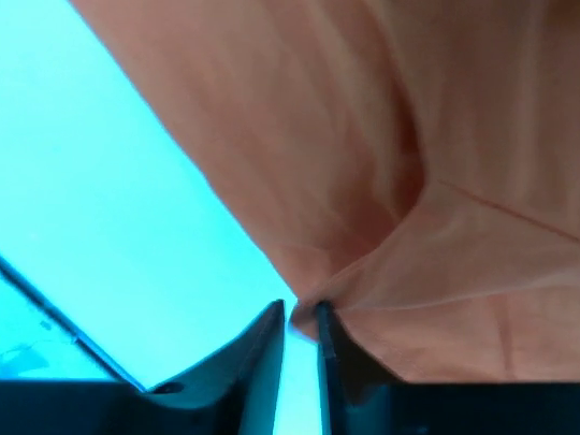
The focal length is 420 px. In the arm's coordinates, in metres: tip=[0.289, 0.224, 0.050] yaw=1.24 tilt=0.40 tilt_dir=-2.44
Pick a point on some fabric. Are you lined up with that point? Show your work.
Fabric: pixel (441, 165)
Going straight down, the gripper lands at: (309, 297)
Error right in the image ≈ 0.036 m
Error up in the image ≈ 0.052 m
Image right, in the arm's axes = (cos(yaw), sin(yaw)) = (cos(1.24), sin(1.24)) = (0.325, 0.946)
Image up, in the arm's axes = (-sin(yaw), cos(yaw)) = (-0.946, 0.325)
Move = error right × image right + error up × image up = 0.036 × (0.325, 0.946) + 0.052 × (-0.946, 0.325) = (-0.037, 0.051) m
New position = tip + move = (0.289, 0.224) + (-0.037, 0.051) = (0.252, 0.275) m
Length of the move = √((-0.037)² + 0.051²) = 0.063 m
Lined up (within 0.02 m)? 0.063 ≥ 0.02, so no
